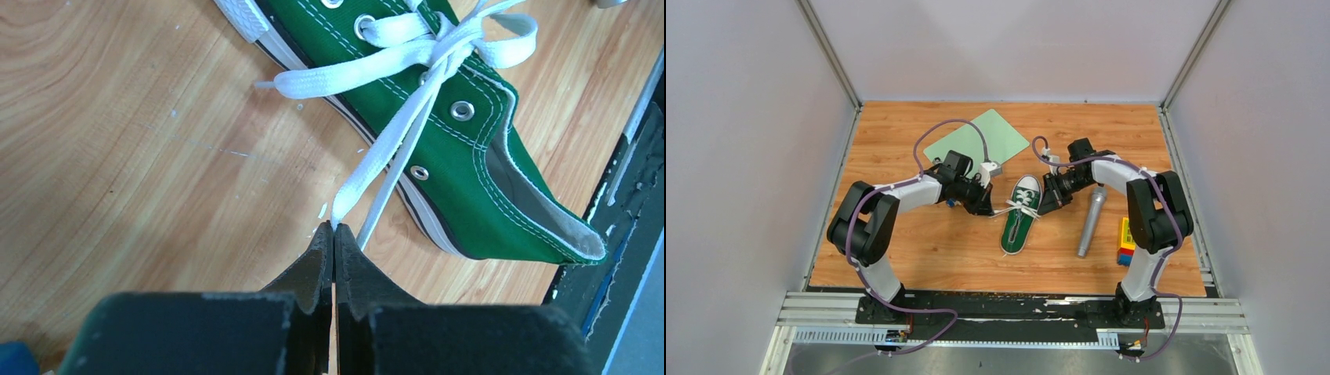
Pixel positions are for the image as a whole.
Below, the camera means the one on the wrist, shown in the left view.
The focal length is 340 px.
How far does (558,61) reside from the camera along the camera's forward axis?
24.6 centimetres

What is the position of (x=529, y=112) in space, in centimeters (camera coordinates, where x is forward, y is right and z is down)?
(23.9, 13.6, -5.6)

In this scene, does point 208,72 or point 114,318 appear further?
point 208,72

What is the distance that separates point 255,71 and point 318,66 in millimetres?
35

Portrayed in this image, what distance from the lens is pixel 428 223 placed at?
0.187 meters

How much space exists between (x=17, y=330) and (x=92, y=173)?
66mm

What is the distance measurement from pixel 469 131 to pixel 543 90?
147 millimetres

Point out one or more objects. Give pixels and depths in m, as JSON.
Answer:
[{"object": "flat white shoelace", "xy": [382, 152], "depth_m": 0.130}]

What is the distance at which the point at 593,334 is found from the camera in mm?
309

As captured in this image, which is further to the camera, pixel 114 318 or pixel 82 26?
pixel 82 26

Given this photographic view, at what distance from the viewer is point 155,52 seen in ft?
0.450

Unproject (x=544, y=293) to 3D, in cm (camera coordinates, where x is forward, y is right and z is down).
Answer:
(27.4, 16.8, 8.4)

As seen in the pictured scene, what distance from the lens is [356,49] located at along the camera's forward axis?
0.129 meters

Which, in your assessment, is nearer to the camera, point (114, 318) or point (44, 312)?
point (114, 318)

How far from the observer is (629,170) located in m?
0.308

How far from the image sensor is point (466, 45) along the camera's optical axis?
0.123 metres

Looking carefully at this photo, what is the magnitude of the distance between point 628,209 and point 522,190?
24.6 centimetres

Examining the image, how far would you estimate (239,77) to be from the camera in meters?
0.153
